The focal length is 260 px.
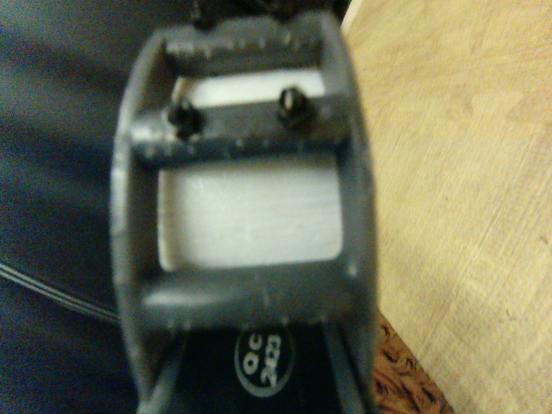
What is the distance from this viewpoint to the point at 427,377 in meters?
0.157

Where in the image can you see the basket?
[405,385]
